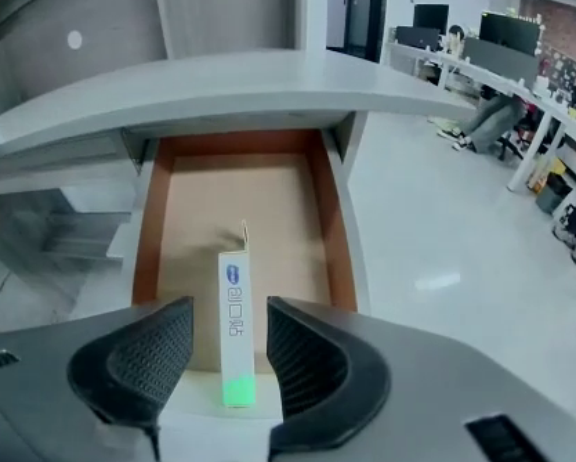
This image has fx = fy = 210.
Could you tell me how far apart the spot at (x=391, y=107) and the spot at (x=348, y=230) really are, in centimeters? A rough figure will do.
10
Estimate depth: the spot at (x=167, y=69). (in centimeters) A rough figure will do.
19
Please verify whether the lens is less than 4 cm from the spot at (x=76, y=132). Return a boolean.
False
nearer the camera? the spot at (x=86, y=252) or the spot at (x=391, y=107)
spot at (x=391, y=107)
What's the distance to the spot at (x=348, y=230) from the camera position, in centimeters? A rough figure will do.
18
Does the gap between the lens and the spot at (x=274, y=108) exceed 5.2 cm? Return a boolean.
True
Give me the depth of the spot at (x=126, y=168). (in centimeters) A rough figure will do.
16
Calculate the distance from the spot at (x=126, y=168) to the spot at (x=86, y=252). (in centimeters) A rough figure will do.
60
